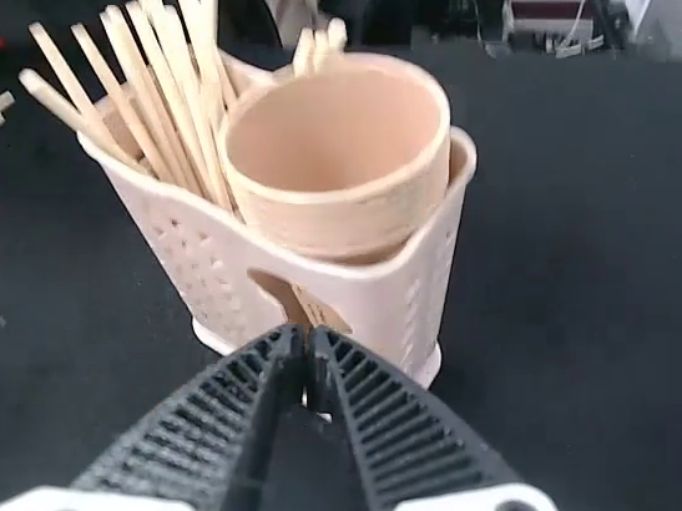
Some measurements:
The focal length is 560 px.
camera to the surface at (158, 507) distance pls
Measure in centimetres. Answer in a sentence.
From the viewpoint of this photo, the surface at (158, 507) is 7.6 centimetres away.
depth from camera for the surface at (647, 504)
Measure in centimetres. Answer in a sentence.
The camera sees the surface at (647, 504) at a depth of 27.2 centimetres.
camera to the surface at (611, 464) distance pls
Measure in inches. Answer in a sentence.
In camera coordinates, the surface at (611, 464) has a depth of 11.2 inches.
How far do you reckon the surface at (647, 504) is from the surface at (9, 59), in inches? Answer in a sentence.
The direct distance between the surface at (647, 504) and the surface at (9, 59) works out to 23.0 inches.
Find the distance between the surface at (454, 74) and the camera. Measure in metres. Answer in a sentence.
In camera coordinates, the surface at (454, 74) has a depth of 0.460 metres.
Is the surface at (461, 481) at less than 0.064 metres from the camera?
No.
